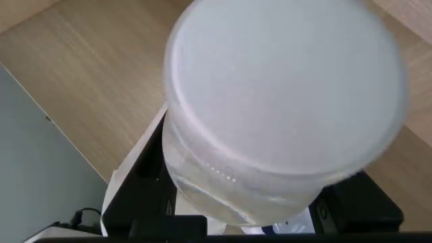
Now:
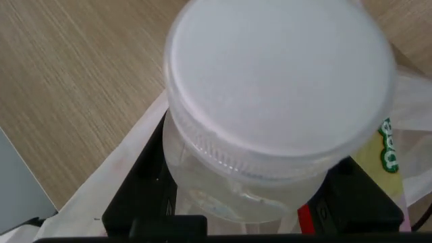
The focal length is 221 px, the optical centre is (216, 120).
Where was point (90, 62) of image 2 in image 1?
[114, 83]
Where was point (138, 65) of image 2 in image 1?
[146, 82]
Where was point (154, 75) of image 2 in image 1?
[157, 88]
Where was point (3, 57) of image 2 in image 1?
[57, 84]
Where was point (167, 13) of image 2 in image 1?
[162, 47]
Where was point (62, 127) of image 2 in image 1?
[101, 125]
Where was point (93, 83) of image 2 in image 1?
[118, 96]
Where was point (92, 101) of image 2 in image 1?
[119, 108]
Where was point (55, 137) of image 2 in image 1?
[97, 132]
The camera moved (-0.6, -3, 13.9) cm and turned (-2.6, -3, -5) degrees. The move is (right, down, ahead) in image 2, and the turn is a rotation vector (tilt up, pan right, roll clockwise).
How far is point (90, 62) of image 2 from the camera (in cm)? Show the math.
Same point in image 1: (114, 83)
Lens distortion: small
Corrected for the turn = (114, 83) rotated by (2.6, 3, 5) degrees = (131, 65)
Parallax in x = 131 - 90 = 41 px
Pixels from centre = 131 - 216 = -85 px
Depth = (focal length · move right - pixels from centre · move ahead) / parallax = (221 · (-0.6) - (-85) · 13.9) / 41 = (-132.6 - (-1181.5)) / 41 = 1048.9 / 41 = 25.6 cm
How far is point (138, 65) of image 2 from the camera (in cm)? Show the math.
Same point in image 1: (146, 82)
Lens distortion: small
Corrected for the turn = (146, 82) rotated by (2.6, 3, 5) degrees = (162, 67)
Parallax in x = 162 - 138 = 24 px
Pixels from centre = 162 - 216 = -54 px
Depth = (focal length · move right - pixels from centre · move ahead) / parallax = (221 · (-0.6) - (-54) · 13.9) / 24 = (-132.6 - (-750.6)) / 24 = 618 / 24 = 25.8 cm
